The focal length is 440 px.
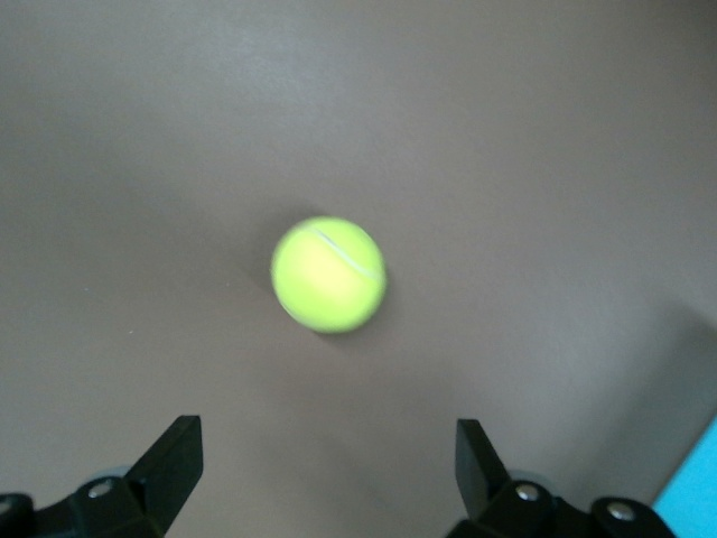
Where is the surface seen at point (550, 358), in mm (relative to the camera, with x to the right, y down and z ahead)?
(131, 60, 298)

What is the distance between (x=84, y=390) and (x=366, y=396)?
195 mm

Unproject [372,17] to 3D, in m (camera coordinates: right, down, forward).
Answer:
(0.007, -0.166, 0.283)

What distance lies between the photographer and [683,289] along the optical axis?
0.968 feet

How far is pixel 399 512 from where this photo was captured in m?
0.304

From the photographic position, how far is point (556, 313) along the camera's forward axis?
0.972 ft

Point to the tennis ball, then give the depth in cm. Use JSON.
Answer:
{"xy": [329, 275], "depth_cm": 24.6}

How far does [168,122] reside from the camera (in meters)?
0.286

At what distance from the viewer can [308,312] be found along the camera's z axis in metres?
0.254

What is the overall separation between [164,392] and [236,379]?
0.052 metres

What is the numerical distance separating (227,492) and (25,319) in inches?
7.22

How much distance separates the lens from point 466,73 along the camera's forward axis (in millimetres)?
286

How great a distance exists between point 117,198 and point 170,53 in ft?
0.337

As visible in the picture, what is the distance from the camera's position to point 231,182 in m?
0.289

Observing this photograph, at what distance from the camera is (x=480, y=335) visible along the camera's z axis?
0.297 m
